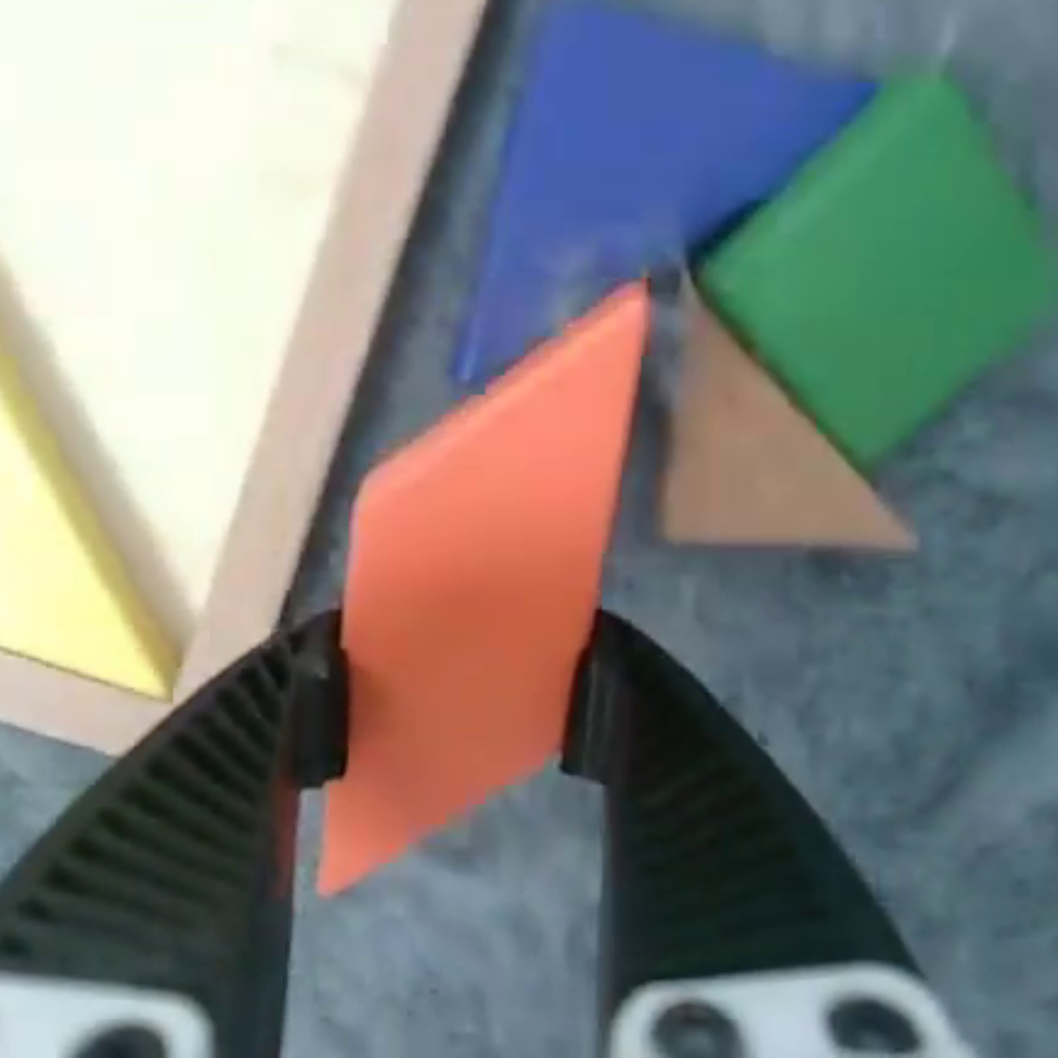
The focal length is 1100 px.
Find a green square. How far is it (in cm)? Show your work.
Pixel: (873, 254)
Edge pixels: (773, 377), (1004, 167)
Apparent size = √((1004 - 773)² + (377 - 167)²) = 312 px
Actual size ≈ 3.7 cm
Depth = focal length · actual size / apparent size = 1100 · 3.7 / 312 = 13.0 cm
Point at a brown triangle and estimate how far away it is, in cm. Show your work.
Pixel: (766, 459)
Edge pixels: (663, 538), (802, 413)
Apparent size = √((802 - 663)² + (538 - 413)²) = 187 px
Actual size ≈ 2.4 cm
Depth = focal length · actual size / apparent size = 1100 · 2.4 / 187 = 14.1 cm
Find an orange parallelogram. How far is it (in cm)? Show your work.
Pixel: (479, 549)
Edge pixels: (346, 566), (596, 610)
Apparent size = √((596 - 346)² + (610 - 566)²) = 254 px
Actual size ≈ 2.8 cm
Depth = focal length · actual size / apparent size = 1100 · 2.8 / 254 = 12.1 cm
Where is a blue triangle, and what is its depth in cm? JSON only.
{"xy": [642, 154], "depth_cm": 13.4}
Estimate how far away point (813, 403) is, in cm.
14.0
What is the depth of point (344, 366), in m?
0.137
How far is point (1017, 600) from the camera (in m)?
0.156
